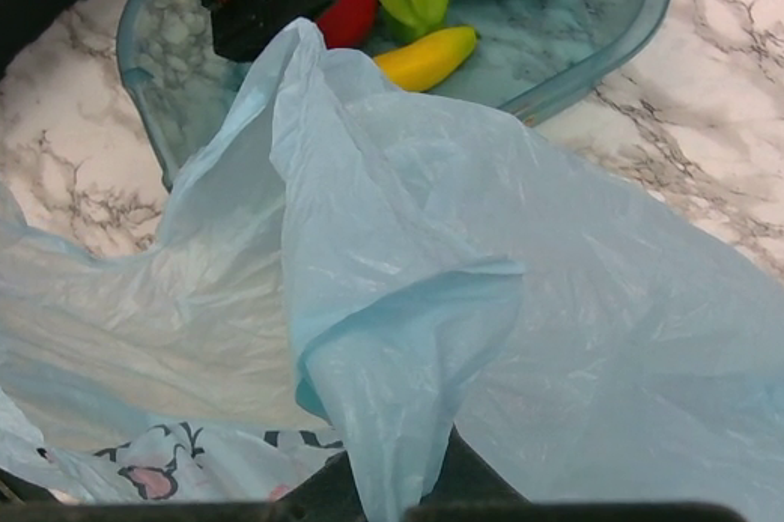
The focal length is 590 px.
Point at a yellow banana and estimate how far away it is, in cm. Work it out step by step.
Location: (416, 66)
Endpoints: (422, 38), (440, 81)
Span in pixels = sqrt((440 - 422)^2 + (81 - 38)^2) = 47 px
True span ≈ 3.3 cm
Distance = focal length * true span / span in pixels = 590 * 3.3 / 47 = 41.4 cm
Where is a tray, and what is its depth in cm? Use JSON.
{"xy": [556, 33], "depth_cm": 46.6}
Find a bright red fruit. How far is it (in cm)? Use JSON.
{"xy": [345, 24], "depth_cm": 43.3}
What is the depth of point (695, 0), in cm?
45.4
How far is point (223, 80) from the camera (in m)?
0.501
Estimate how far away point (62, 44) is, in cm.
53.3
